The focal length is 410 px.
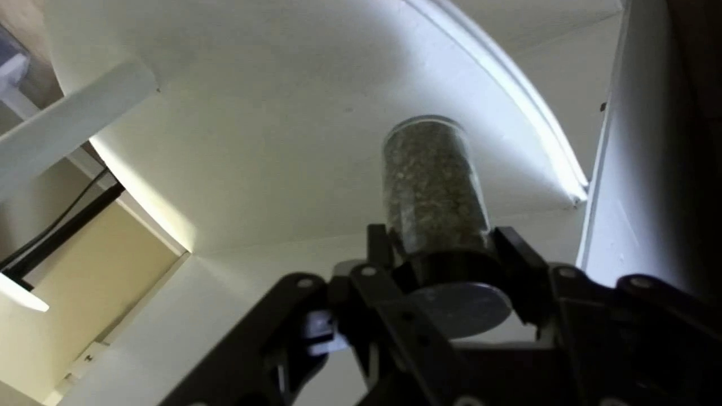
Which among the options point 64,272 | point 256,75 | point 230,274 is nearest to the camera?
point 256,75

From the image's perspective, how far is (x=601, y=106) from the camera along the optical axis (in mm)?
304

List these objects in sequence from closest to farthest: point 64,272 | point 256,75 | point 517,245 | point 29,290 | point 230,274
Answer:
point 517,245 < point 256,75 < point 230,274 < point 29,290 < point 64,272

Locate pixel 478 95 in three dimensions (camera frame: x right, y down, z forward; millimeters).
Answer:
(61, -58, 221)

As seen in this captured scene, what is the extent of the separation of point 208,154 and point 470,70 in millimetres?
275

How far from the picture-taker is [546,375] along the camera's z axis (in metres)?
0.086

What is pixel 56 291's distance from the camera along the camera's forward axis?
81.58 inches

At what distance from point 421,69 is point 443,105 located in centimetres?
2.5

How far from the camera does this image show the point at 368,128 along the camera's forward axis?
0.274 m

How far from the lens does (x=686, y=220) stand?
18.77 inches

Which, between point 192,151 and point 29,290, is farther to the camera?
point 29,290

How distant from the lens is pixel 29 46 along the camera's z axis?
6.261 ft

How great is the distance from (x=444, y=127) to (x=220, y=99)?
0.205 meters

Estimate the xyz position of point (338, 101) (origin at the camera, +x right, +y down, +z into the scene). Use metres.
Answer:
(-0.017, -0.067, 0.269)

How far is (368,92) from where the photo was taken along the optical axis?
252 mm

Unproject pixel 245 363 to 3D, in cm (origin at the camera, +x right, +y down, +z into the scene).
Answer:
(-2.5, 3.3, 8.7)

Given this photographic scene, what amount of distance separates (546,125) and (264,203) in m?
0.280

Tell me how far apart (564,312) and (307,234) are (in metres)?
0.339

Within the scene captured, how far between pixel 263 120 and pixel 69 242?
2.325 meters

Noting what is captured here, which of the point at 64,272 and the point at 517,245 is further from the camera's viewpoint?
the point at 64,272

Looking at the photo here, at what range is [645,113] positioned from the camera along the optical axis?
383 millimetres

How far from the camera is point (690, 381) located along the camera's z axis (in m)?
0.101

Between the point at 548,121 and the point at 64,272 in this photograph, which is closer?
the point at 548,121
